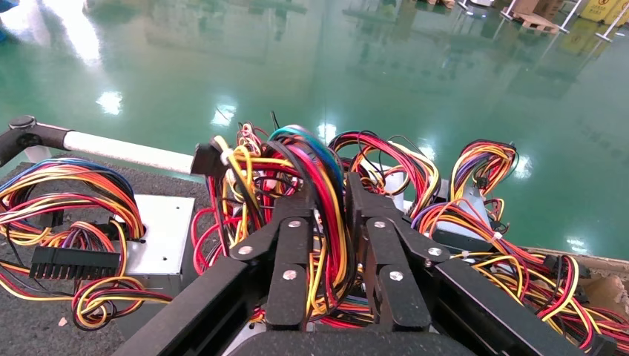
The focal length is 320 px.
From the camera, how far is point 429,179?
31.5 centimeters
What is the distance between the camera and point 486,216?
35.8 centimeters
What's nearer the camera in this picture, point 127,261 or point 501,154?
point 127,261
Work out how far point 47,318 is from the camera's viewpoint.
35.9 centimeters
